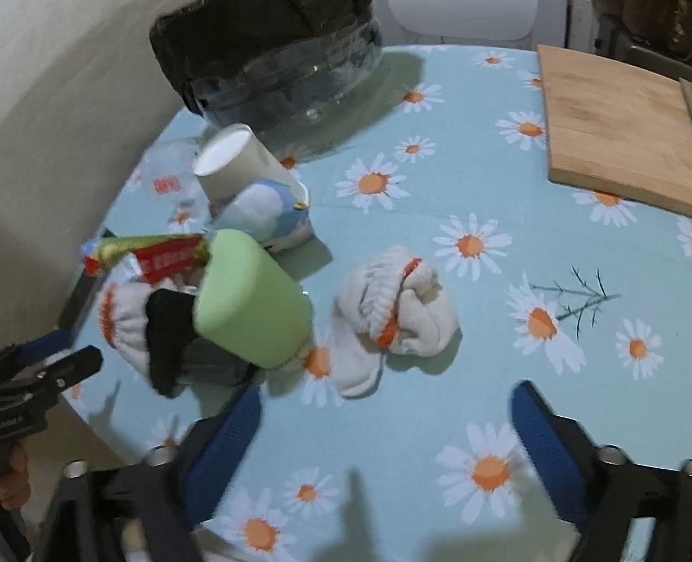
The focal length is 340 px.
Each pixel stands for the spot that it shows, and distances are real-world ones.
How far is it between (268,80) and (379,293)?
0.224m

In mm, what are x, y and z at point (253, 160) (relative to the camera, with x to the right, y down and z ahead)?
(-67, -86, 227)

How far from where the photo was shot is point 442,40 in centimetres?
78.8

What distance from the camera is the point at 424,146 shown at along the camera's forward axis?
0.947 ft

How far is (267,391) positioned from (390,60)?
0.422 meters

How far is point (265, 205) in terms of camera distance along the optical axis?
0.214 meters

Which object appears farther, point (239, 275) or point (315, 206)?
point (315, 206)

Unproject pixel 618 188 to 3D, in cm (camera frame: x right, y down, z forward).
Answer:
(21.7, -7.9, 20.3)

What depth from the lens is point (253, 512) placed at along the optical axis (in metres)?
0.191

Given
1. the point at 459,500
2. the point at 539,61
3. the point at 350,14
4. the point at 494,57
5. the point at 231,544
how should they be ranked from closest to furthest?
the point at 459,500, the point at 231,544, the point at 350,14, the point at 539,61, the point at 494,57

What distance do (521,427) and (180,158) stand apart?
1.174 ft

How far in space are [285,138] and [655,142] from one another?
1.280 ft

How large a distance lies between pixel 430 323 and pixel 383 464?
9.1 cm

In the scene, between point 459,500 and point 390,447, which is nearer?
point 459,500

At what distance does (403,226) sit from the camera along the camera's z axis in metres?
0.255

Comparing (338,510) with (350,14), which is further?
(350,14)

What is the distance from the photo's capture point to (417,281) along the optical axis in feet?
0.597

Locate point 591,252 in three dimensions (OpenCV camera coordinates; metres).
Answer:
(0.175, -0.023, 0.198)

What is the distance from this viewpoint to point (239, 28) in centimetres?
21.2

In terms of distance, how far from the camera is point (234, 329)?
0.177 metres

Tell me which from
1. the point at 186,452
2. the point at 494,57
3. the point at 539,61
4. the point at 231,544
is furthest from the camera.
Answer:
the point at 494,57

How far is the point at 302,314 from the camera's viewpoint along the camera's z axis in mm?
225

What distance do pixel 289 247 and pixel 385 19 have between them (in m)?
1.325
